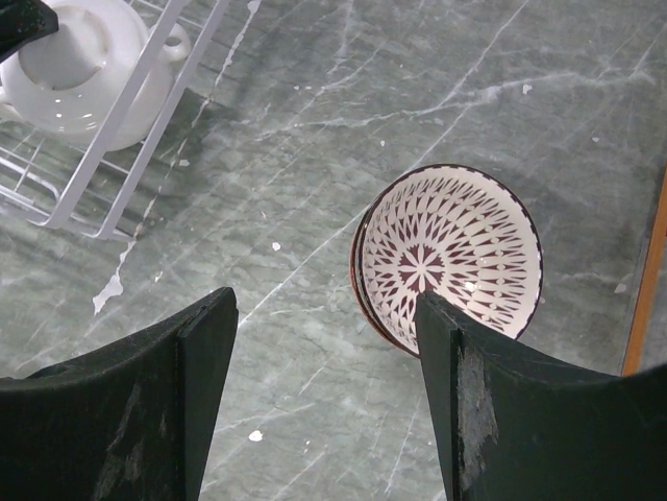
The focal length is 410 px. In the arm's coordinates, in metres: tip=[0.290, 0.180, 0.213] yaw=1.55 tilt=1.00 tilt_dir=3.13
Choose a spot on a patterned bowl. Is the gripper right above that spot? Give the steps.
Patterned bowl: at (448, 232)
Going straight down, the gripper lands at: (343, 296)
Offset right in the image ≈ 0.072 m
Offset up in the image ≈ 0.042 m
Image right, in the arm's axes = (cos(yaw), sin(yaw)) = (cos(1.55), sin(1.55)) = (0.021, 1.000)
Image up, in the arm's axes = (-sin(yaw), cos(yaw)) = (-1.000, 0.021)
Move = offset right · image right + offset up · image up = 0.072 · (0.021, 1.000) + 0.042 · (-1.000, 0.021) = (-0.040, 0.073) m
Goal = tip + move = (0.290, 0.180) + (-0.040, 0.073) = (0.250, 0.253) m
Distance to move = √((-0.040)² + 0.073²) = 0.083 m
Lined up (within 0.02 m)? 0.083 ≥ 0.02, so no
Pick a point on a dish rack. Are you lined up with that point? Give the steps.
Dish rack: at (96, 197)
Going straight down, the gripper lands at: (343, 296)
Offset right in the image ≈ -0.220 m
Offset up in the image ≈ 0.086 m
Image right, in the arm's axes = (cos(yaw), sin(yaw)) = (cos(1.55), sin(1.55)) = (0.021, 1.000)
Image up, in the arm's axes = (-sin(yaw), cos(yaw)) = (-1.000, 0.021)
Move = offset right · image right + offset up · image up = -0.220 · (0.021, 1.000) + 0.086 · (-1.000, 0.021) = (-0.091, -0.218) m
Goal = tip + move = (0.290, 0.180) + (-0.091, -0.218) = (0.199, -0.038) m
Distance to move = √((-0.091)² + (-0.218)²) = 0.236 m
Lined up (within 0.02 m)? 0.236 ≥ 0.02, so no
